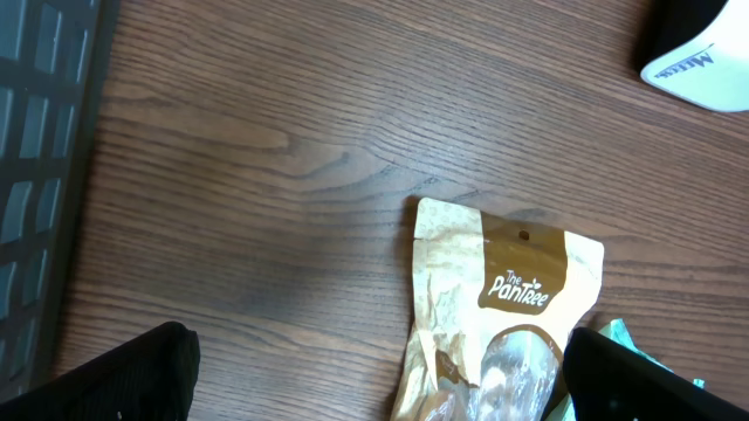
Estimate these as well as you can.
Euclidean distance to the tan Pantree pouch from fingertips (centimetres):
16.2
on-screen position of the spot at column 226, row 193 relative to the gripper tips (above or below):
above
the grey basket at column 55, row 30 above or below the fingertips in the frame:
above
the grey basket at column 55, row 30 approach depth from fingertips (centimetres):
10.5
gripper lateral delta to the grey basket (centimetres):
left by 13.4
